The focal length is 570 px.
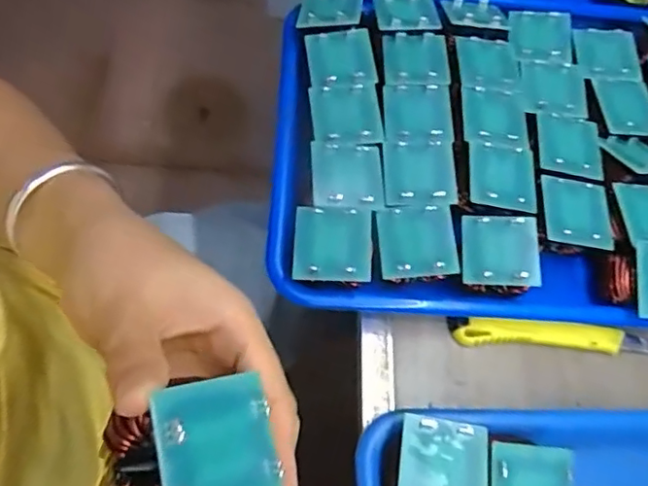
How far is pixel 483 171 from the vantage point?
0.373 m

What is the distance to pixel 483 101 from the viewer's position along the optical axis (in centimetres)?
39.6

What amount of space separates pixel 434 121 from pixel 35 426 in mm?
311

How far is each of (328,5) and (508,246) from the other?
216 mm

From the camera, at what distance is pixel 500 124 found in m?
0.388

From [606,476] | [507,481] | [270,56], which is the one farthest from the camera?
[270,56]

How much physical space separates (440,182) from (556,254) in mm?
104

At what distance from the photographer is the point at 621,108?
409mm

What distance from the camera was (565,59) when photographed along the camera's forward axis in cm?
42.0

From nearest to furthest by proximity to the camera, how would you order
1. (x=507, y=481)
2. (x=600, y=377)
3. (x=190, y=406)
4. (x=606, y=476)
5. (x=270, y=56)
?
(x=190, y=406) < (x=507, y=481) < (x=606, y=476) < (x=600, y=377) < (x=270, y=56)

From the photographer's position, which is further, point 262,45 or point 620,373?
point 262,45

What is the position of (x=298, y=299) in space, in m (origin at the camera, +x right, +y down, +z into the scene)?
(-0.015, 0.034, 0.341)

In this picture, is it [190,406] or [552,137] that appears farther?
[552,137]

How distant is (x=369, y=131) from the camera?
1.220 feet

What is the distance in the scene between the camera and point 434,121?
0.382 metres

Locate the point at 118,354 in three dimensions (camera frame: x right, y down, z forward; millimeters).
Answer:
(-65, 35, 182)

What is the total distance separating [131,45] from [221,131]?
1.176ft

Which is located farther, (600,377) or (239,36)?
(239,36)

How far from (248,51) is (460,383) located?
1321 millimetres

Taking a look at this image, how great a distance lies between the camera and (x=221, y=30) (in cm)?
150.2

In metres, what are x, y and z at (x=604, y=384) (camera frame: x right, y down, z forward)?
(0.184, 0.092, 0.371)

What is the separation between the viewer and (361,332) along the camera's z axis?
370 mm

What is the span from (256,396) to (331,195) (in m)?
0.176
